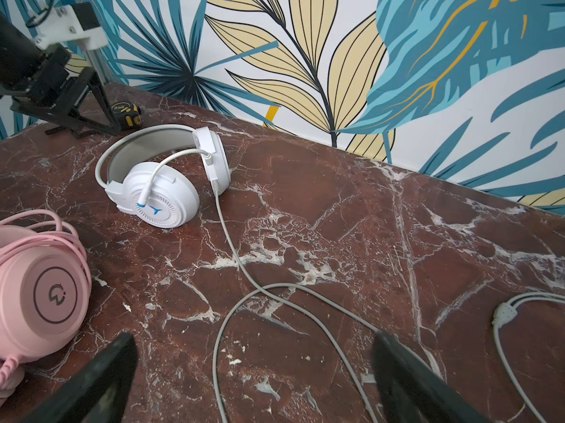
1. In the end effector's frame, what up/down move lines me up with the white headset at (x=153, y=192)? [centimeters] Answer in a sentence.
Move the gripper 2.9 cm down.
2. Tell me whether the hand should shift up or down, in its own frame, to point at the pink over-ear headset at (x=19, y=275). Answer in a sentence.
Go down.
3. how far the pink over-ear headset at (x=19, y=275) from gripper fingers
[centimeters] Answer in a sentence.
I'd put it at 23.1 cm.
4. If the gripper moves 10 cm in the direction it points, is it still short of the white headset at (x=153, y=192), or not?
yes
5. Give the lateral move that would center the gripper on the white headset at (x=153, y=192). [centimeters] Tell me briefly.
Something like 11.7 cm left.
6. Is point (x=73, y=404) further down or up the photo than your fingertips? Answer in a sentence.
In the photo, point (x=73, y=404) appears further down.
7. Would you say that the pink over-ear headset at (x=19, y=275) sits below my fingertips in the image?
No.
